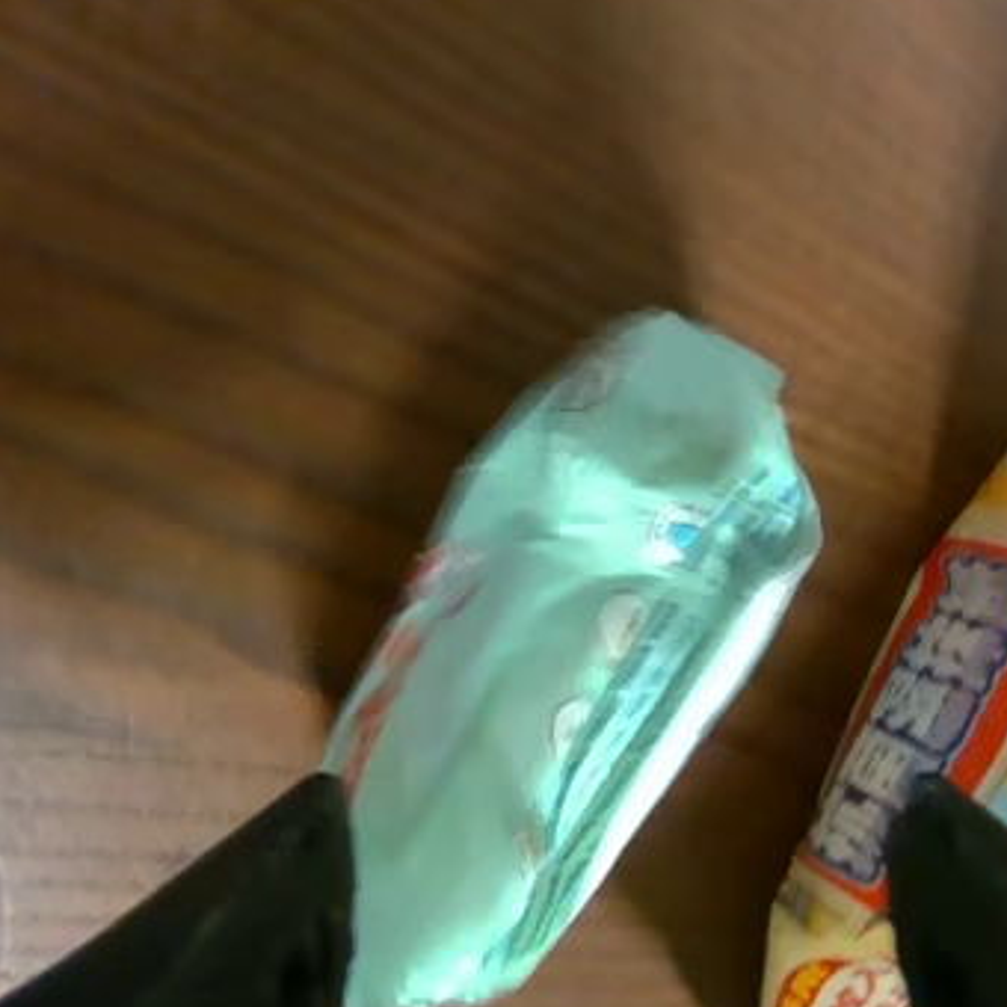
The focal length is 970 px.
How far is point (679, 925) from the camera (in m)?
0.211
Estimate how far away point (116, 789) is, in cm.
14.3
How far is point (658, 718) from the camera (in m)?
0.124
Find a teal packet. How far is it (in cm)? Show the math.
Pixel: (623, 543)
Edge pixels: (410, 584), (674, 771)
Size in the image = √((674 - 410)² + (771 - 584)²) = 324 px
Actual size ≈ 4.5 cm
Depth = focal length · actual size / size in the image = 970 · 4.5 / 324 = 13.5 cm
